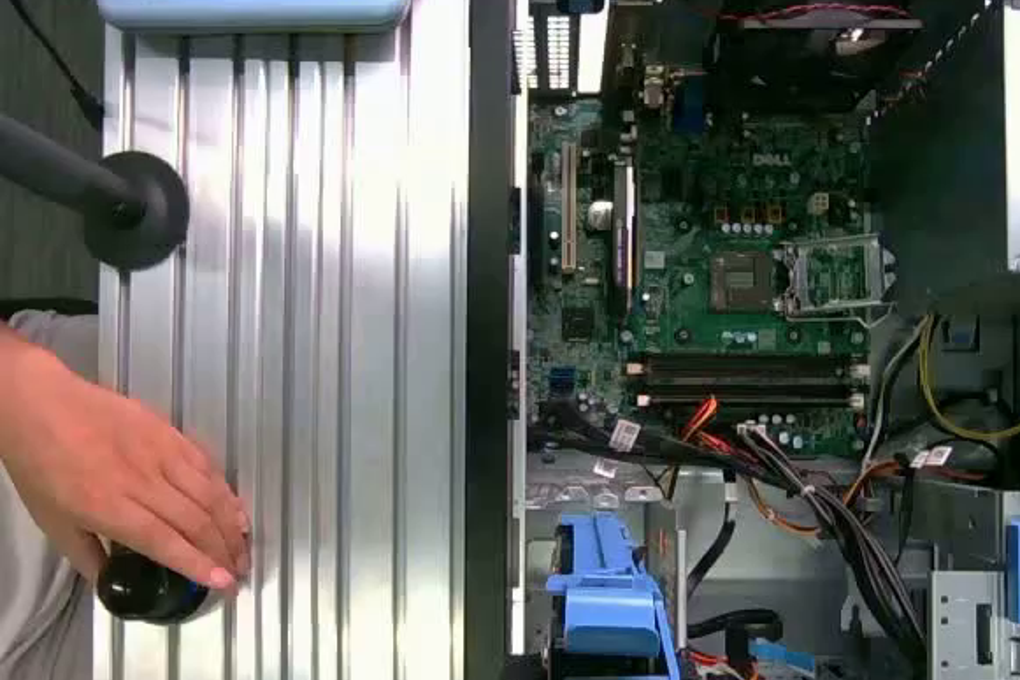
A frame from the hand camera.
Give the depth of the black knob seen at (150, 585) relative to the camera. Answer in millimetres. 432 millimetres.
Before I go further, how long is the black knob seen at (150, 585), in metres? 0.061 metres.
